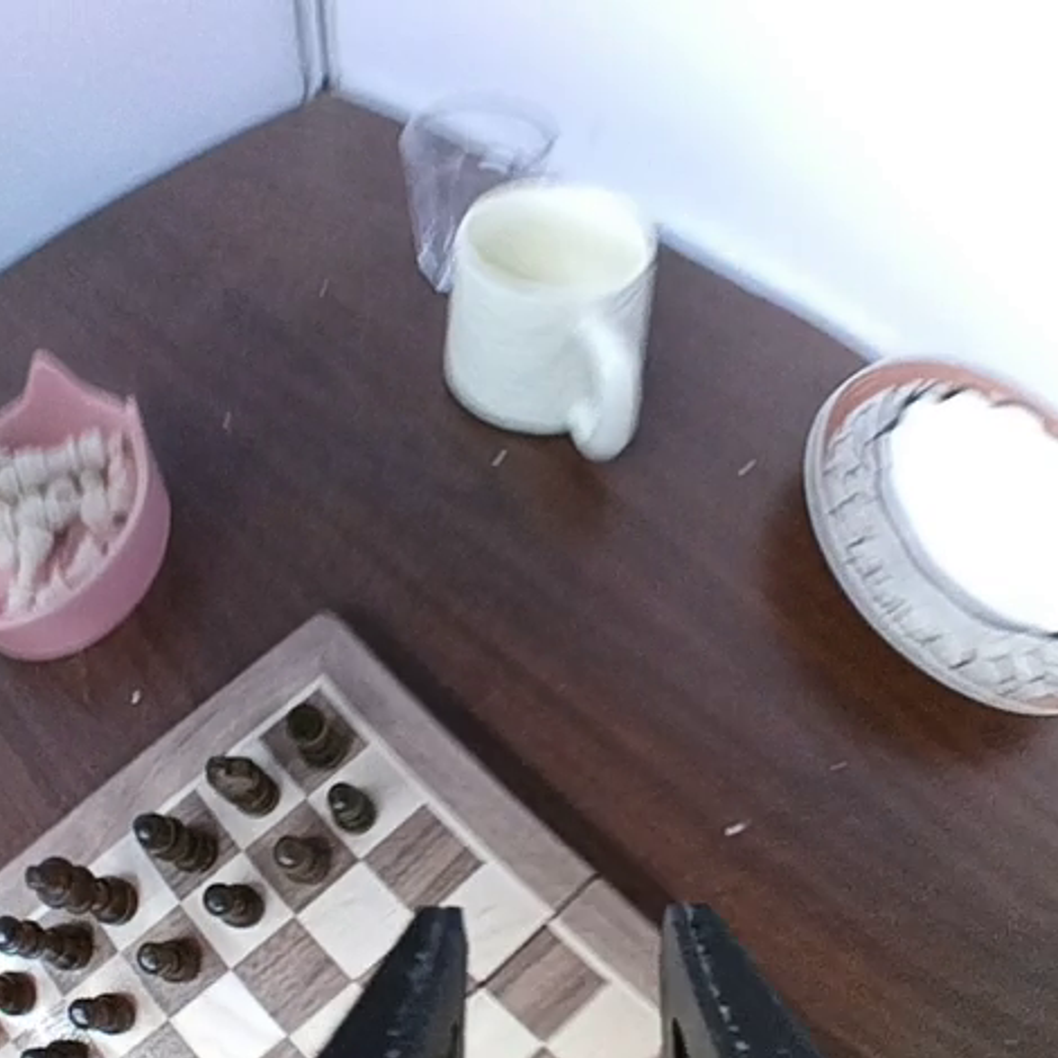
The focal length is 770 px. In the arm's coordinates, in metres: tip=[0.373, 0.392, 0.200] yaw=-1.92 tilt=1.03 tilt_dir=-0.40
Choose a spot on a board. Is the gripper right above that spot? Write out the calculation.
Board: pixel (563, 955)
Spot straight below the gripper: (528, 980)
Offset right in the image ≈ 0.012 m
Offset up in the image ≈ 0.009 m
Image right, in the arm's axes = (cos(yaw), sin(yaw)) = (cos(-1.92), sin(-1.92)) = (-0.342, -0.940)
Image up, in the arm's axes = (-sin(yaw), cos(yaw)) = (0.940, -0.342)
Move = offset right × image right + offset up × image up = 0.012 × (-0.342, -0.940) + 0.009 × (0.940, -0.342) = (0.004, -0.014) m
New position = tip + move = (0.373, 0.392) + (0.004, -0.014) = (0.377, 0.378) m
Distance to move = √(0.004² + (-0.014)²) = 0.015 m
Lined up (within 0.02 m)? 0.015 < 0.02, so yes
